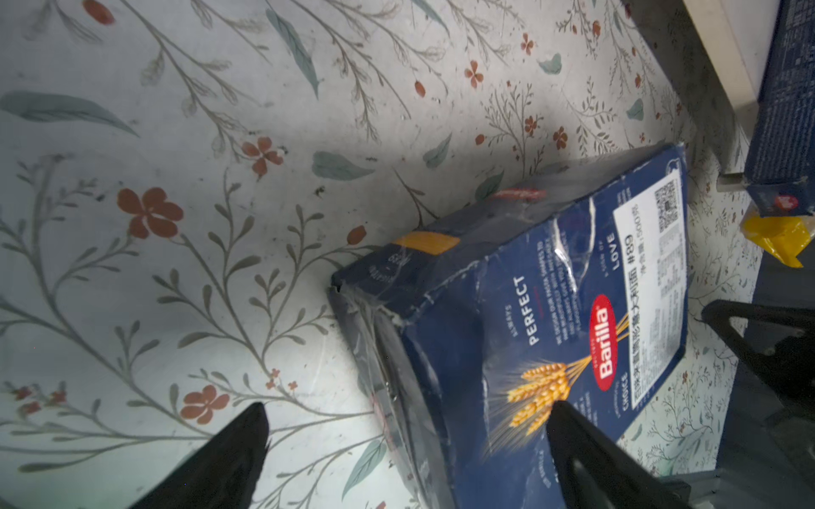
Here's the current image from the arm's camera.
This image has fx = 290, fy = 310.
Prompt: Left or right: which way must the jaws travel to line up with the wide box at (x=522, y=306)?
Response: Right

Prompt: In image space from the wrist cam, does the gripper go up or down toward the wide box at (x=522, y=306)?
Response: Up

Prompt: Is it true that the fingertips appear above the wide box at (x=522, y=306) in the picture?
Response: No

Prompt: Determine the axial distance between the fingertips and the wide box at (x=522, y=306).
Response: 3.0 centimeters

